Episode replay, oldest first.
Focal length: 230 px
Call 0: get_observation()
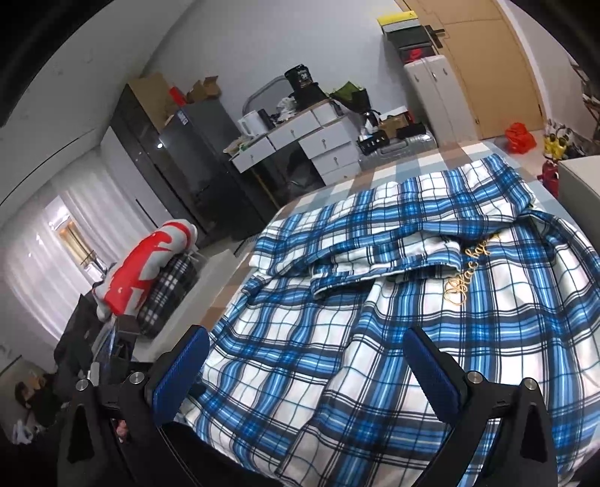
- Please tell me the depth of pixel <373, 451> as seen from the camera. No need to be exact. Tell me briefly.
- The camera sees pixel <373, 451> at a depth of 12 cm.
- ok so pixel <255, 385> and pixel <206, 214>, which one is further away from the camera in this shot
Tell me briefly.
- For pixel <255, 385> versus pixel <206, 214>, the deeper object is pixel <206, 214>.
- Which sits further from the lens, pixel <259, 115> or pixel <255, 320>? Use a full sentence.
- As for pixel <255, 320> and pixel <259, 115>, the farther away is pixel <259, 115>.
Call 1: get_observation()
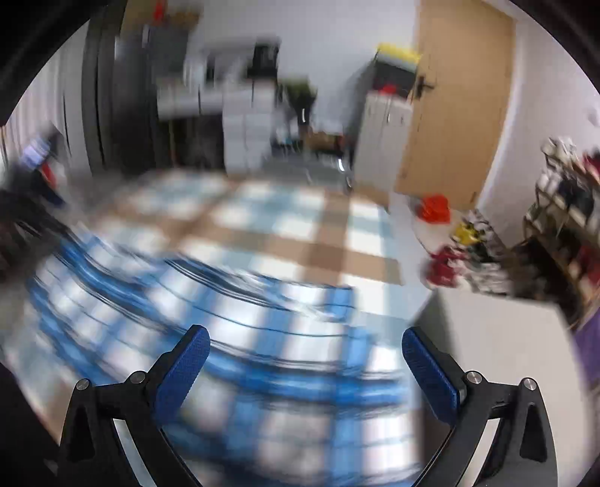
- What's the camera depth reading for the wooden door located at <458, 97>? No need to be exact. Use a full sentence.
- In camera coordinates, the wooden door located at <458, 97> has a depth of 109 cm.
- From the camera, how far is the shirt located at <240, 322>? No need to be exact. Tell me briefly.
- The shirt located at <240, 322> sits 27 cm from the camera.
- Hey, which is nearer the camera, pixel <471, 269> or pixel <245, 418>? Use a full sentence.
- The nearer to the camera, of pixel <471, 269> and pixel <245, 418>, is pixel <245, 418>.
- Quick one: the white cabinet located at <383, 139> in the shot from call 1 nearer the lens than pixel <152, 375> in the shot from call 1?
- No.
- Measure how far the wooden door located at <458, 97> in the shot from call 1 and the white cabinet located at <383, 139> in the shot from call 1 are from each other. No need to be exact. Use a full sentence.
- The Euclidean distance from the wooden door located at <458, 97> in the shot from call 1 to the white cabinet located at <383, 139> in the shot from call 1 measures 84 cm.
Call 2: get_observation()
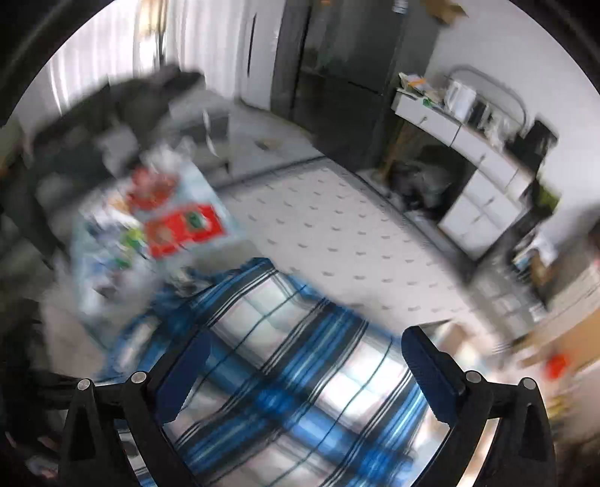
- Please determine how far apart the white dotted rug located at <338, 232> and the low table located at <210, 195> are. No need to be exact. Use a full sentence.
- The white dotted rug located at <338, 232> and the low table located at <210, 195> are 67 cm apart.
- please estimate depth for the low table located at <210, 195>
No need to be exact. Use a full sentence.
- Seen from the camera, the low table located at <210, 195> lies at a depth of 73 cm.
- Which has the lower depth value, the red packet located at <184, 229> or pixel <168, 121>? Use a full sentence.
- Out of the red packet located at <184, 229> and pixel <168, 121>, closest to the camera is the red packet located at <184, 229>.
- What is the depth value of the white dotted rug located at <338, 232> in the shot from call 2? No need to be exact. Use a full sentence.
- Seen from the camera, the white dotted rug located at <338, 232> in the shot from call 2 lies at a depth of 118 cm.
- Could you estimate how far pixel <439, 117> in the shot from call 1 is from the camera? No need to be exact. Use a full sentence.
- From the lens, pixel <439, 117> in the shot from call 1 is about 122 cm away.
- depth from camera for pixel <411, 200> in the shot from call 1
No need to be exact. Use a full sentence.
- In camera coordinates, pixel <411, 200> in the shot from call 1 has a depth of 164 cm.
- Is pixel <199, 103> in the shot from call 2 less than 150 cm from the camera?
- Yes.
